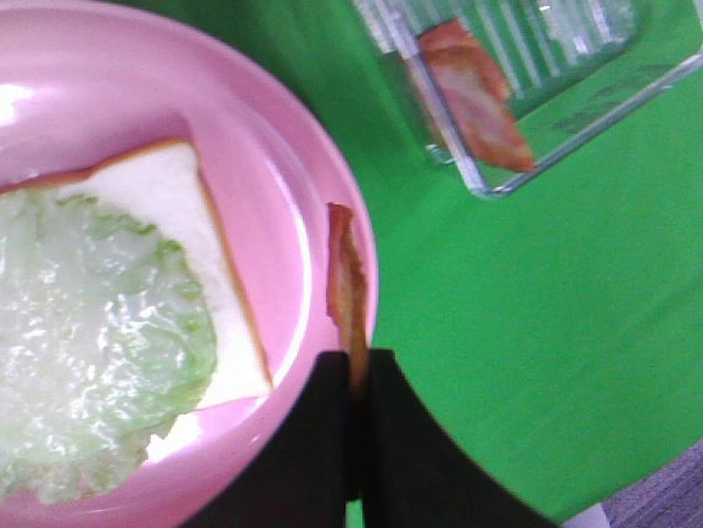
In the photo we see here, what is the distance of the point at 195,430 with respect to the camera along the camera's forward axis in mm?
257

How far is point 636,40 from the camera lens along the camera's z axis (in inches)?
11.85

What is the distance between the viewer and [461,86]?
7.72 inches

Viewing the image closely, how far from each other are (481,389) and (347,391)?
22.4cm

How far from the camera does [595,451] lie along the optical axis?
34.6 centimetres

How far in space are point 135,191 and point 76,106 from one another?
0.038 m

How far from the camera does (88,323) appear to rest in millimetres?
213

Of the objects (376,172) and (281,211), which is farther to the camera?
(376,172)

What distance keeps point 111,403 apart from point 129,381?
1.0 centimetres

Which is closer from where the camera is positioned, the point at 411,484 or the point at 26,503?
the point at 411,484

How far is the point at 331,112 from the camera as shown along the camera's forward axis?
0.257m

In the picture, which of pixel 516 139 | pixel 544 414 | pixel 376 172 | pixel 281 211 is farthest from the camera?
pixel 544 414

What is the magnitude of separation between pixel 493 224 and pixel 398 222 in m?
0.051

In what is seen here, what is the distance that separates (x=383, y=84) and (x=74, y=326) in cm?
15.8

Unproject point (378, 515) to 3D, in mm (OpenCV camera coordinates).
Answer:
(4, 33, 82)

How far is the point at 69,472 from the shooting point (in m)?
0.225

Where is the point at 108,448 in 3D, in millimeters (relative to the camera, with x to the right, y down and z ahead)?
(-90, 68, 227)

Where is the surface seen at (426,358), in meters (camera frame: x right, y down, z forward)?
(0.037, 0.046, 0.296)

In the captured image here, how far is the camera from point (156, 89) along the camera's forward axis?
21.9 centimetres

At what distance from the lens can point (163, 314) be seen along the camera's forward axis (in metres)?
0.219

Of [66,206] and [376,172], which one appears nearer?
[66,206]

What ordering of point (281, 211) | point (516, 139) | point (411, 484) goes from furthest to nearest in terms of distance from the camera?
point (281, 211), point (516, 139), point (411, 484)

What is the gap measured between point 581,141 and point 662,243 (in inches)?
4.73
